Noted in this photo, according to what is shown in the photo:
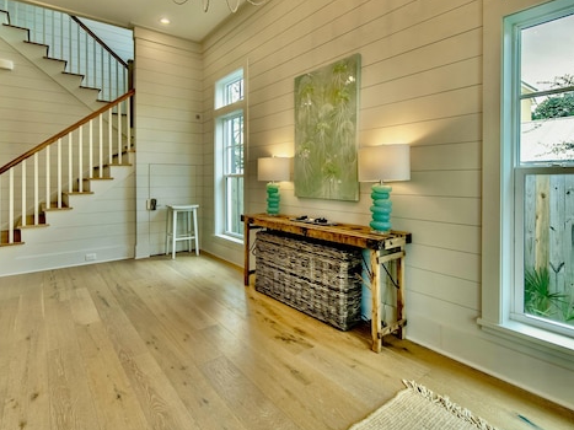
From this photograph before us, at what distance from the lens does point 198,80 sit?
4.88 metres

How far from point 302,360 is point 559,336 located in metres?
1.38

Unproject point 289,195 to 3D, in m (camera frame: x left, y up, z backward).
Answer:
(0.00, 0.21, -3.42)

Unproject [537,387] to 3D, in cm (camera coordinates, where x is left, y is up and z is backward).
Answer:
(-132, -91, -187)

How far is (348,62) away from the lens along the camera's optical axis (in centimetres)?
268

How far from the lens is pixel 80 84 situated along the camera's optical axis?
4926 millimetres

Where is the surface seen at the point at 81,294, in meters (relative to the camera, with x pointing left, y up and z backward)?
(2.06, -0.79, -2.99)

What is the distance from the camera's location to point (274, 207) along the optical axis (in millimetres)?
3409

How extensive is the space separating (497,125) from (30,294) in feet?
13.3

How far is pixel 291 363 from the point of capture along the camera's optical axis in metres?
2.02

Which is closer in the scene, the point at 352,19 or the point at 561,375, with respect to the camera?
the point at 561,375

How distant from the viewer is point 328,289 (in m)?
2.55

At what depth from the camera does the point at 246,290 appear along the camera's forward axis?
3283mm

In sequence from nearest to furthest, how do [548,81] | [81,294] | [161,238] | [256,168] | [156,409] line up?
[156,409] → [548,81] → [81,294] → [256,168] → [161,238]

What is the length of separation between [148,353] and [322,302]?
1.34 meters

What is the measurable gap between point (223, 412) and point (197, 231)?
3397 millimetres

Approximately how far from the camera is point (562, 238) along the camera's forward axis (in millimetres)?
1887

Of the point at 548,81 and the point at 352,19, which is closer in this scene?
the point at 548,81

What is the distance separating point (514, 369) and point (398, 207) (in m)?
1.14

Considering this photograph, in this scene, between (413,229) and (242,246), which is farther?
(242,246)

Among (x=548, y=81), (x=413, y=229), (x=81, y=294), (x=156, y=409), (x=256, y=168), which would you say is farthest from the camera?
(x=256, y=168)

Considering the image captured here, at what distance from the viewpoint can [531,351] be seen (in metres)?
1.89

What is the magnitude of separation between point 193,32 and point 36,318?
4.13 meters
